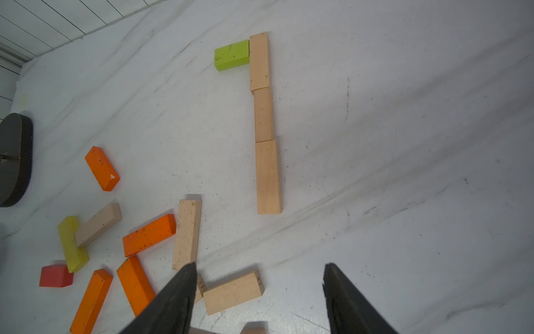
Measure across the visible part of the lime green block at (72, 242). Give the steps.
Physical size ≈ 9.3 cm
Edge pixels: (66, 217), (80, 269)
Size in pixels = sqrt((80 - 66)^2 + (269 - 217)^2) = 54 px
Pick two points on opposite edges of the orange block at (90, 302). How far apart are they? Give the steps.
Physical size ≈ 3.3 cm
Edge pixels: (82, 299), (101, 307)
Size in pixels = sqrt((101 - 82)^2 + (307 - 299)^2) = 21 px
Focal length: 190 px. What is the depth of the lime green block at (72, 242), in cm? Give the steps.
Depth = focal length * physical size / size in pixels = 190 * 9.3 / 54 = 32.7 cm
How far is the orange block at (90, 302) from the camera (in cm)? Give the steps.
Depth = focal length * physical size / size in pixels = 190 * 3.3 / 21 = 29.9 cm
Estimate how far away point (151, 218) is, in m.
0.299
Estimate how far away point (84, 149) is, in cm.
38.1
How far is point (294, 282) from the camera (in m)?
0.220
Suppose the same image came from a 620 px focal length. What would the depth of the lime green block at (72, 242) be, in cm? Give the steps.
Depth = focal length * physical size / size in pixels = 620 * 9.3 / 54 = 106.8 cm
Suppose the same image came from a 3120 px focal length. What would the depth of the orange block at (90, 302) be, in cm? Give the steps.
Depth = focal length * physical size / size in pixels = 3120 * 3.3 / 21 = 490.3 cm
